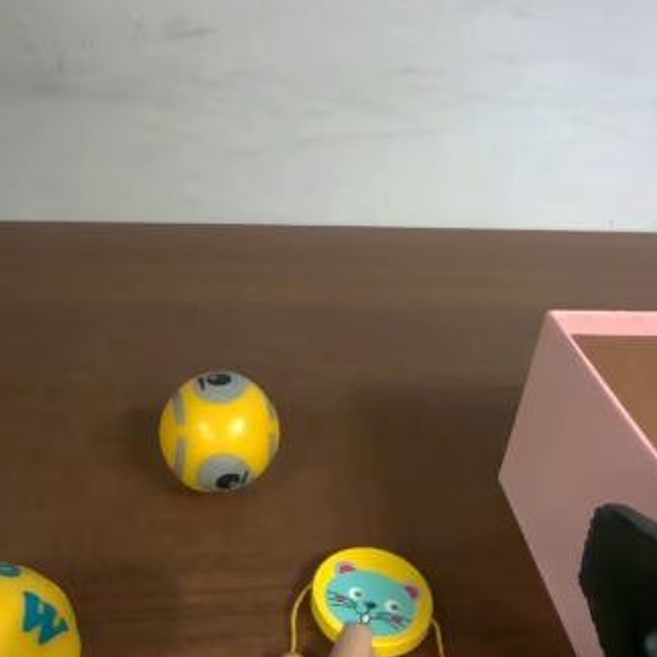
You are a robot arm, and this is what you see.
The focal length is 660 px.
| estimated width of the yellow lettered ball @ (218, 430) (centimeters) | 6 |
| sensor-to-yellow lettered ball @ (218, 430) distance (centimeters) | 31 |
